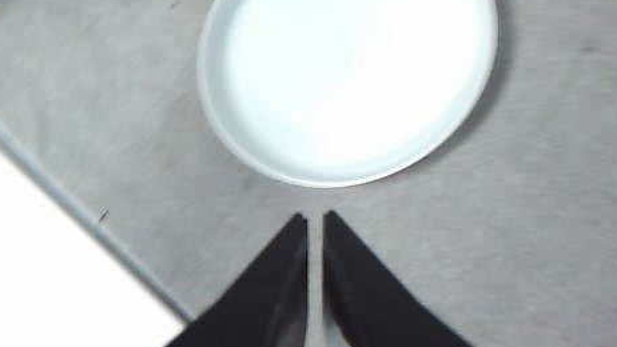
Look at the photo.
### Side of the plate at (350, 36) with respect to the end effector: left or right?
Right

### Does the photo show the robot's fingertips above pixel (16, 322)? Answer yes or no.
Yes

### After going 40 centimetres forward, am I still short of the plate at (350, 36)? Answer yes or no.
No

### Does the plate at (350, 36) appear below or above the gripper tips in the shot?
Above

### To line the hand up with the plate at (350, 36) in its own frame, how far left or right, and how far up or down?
2.4 centimetres to the right; 3.6 centimetres down

